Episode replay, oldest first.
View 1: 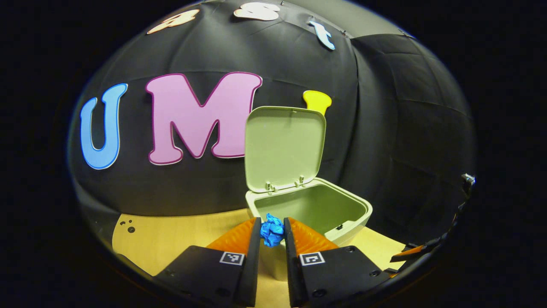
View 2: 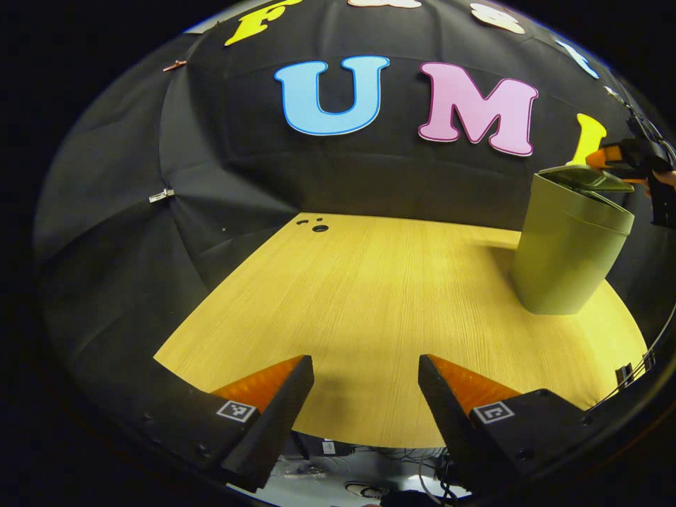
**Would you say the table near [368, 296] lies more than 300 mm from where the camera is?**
yep

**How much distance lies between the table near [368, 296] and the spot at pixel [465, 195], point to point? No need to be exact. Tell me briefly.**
About 487 mm.

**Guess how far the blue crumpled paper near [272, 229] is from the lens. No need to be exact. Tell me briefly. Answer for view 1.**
It's 118 mm away.

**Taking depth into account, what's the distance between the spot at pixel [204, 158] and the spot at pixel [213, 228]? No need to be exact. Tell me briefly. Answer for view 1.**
330 mm or so.

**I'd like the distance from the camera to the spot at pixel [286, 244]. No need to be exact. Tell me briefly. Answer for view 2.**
It's 670 mm away.

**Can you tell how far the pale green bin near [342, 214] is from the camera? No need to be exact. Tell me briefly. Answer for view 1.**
283 mm.

